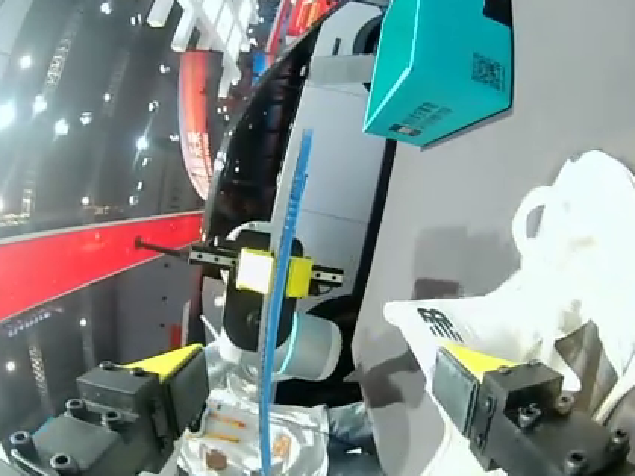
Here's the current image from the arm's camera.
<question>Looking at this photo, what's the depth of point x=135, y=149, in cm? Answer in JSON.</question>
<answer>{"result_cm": 560.0}</answer>
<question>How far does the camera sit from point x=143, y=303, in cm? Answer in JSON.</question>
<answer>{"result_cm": 612.7}</answer>
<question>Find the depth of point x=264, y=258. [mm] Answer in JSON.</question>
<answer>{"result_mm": 187}</answer>
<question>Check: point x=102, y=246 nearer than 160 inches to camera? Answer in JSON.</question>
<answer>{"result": false}</answer>
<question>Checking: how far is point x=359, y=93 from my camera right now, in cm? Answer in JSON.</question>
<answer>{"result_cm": 251.3}</answer>
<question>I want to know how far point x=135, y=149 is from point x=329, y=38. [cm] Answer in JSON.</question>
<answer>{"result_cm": 492.9}</answer>
